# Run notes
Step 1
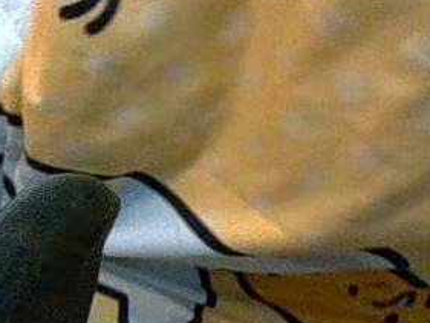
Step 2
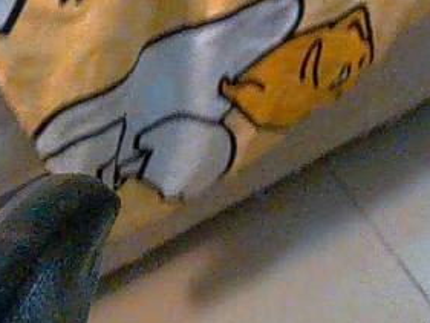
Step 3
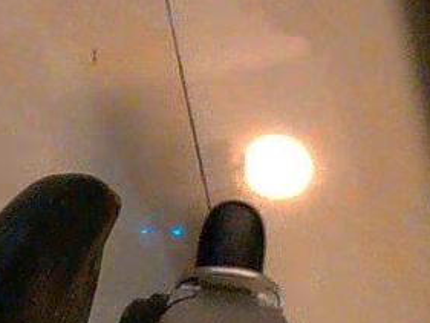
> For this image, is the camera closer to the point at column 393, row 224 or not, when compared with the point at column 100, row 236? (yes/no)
no
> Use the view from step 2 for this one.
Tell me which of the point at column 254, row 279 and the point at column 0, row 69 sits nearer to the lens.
the point at column 0, row 69
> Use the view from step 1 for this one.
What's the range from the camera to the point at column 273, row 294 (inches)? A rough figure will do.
about 13 inches
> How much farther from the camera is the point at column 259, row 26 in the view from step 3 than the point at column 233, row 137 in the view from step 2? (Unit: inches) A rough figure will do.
4 inches
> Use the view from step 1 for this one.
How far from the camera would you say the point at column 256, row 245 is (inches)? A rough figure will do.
about 10 inches
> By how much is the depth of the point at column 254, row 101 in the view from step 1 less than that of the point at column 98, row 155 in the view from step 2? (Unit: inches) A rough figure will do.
9 inches
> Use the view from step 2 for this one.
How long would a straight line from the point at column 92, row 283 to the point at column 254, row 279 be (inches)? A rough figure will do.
about 28 inches
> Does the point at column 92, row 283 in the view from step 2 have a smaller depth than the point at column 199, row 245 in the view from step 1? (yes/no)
yes
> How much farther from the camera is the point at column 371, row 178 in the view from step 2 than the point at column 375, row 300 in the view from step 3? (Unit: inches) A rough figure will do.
8 inches
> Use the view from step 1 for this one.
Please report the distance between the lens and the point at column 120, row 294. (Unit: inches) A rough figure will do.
about 12 inches
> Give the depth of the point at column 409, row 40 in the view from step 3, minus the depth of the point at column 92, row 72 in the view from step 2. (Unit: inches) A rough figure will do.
8 inches
